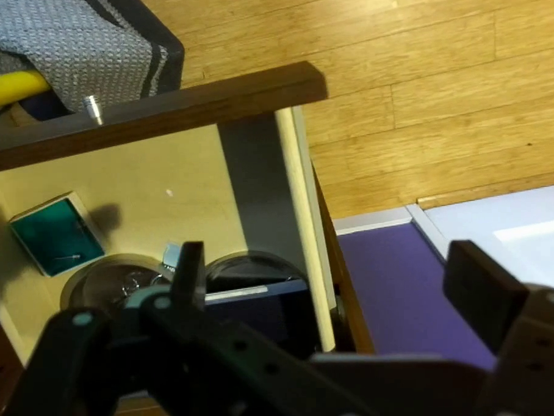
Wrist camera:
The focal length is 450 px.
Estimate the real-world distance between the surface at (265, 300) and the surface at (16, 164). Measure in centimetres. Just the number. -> 25.5
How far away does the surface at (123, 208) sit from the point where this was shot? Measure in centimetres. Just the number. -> 43.5
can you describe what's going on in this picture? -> the view looks down past a dark gripper into an open drawer holding a small green box and some dark items. around it there's a light wood floor, a grey patterned fabric at the top left, and a purple surface with white trim on the right.
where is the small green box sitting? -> it's inside the open drawer.
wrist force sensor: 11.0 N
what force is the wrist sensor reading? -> 11.0 N
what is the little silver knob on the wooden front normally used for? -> pulling it open
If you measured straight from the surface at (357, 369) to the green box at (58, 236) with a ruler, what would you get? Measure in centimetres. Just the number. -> 41.5
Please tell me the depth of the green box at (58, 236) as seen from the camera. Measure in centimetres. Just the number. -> 43.5
